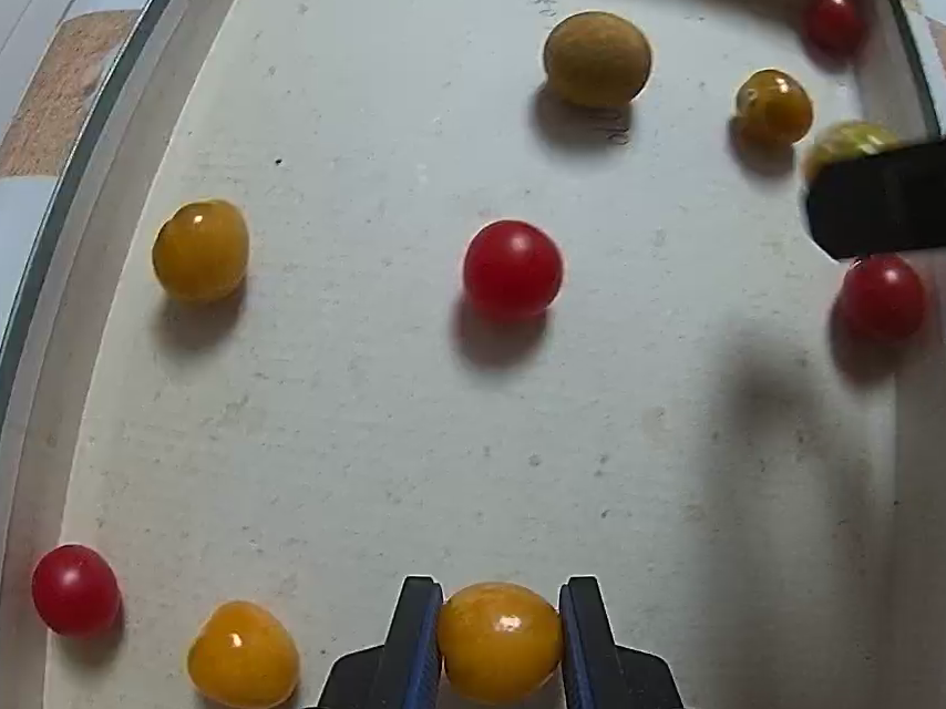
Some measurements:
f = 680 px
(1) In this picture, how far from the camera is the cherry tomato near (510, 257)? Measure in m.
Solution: The camera is 0.136m from the cherry tomato near (510, 257).
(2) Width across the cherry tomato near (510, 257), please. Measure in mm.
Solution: Probably around 20mm.
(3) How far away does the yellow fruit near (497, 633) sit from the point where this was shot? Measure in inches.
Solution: I'd estimate 4.2in.
